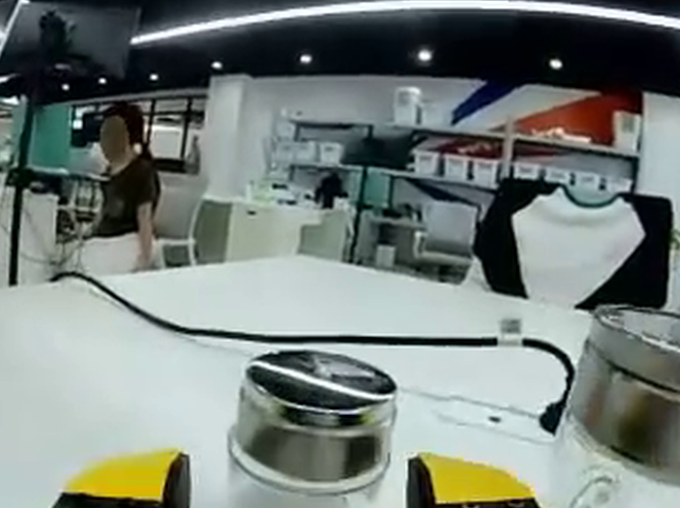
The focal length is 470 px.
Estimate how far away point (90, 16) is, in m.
1.651
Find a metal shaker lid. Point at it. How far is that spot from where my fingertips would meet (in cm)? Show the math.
Where the fingertips would meet: at (337, 439), depth ~ 12.8 cm
Metal shaker lid: at (315, 408), depth ~ 11.1 cm
Ahead = object depth - fingertip depth = 11.1 - 12.8 = -1.7 cm
Right of the fingertips ~ -0.7 cm
Down from the fingertips ~ -1.6 cm
Distance = sqrt(ahead**2 + right**2 + down**2) = sqrt((-1.7)**2 + (-0.7)**2 + (-1.6)**2) = 2.4 cm
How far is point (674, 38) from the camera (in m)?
3.078
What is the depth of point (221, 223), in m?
3.358
